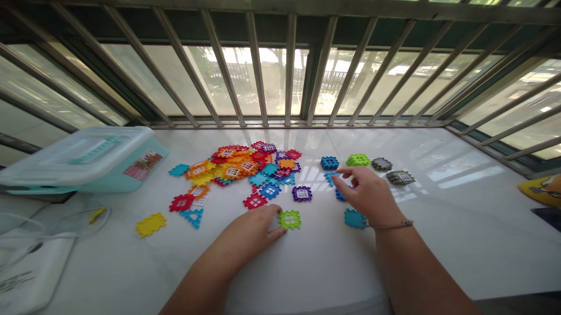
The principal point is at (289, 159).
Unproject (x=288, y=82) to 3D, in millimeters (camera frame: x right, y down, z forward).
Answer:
(-2, -334, 445)

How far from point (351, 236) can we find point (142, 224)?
0.488 meters

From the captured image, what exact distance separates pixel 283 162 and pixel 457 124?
918mm

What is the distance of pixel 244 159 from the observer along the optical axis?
427 mm

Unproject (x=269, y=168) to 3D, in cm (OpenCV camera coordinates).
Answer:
(-6.4, 3.7, 43.4)

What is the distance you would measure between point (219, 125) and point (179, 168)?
0.289 metres

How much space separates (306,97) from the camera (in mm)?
558

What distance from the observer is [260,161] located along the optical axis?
45.2cm

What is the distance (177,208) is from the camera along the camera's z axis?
346 mm

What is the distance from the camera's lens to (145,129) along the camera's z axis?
393 mm

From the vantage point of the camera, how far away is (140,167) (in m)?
0.383

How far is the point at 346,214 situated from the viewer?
1.139ft

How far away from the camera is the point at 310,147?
2.664ft

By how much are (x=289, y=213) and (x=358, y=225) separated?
6.75 inches

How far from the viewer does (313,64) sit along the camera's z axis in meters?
0.452

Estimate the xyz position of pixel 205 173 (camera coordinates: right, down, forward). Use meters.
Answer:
(-0.250, 0.054, 0.403)
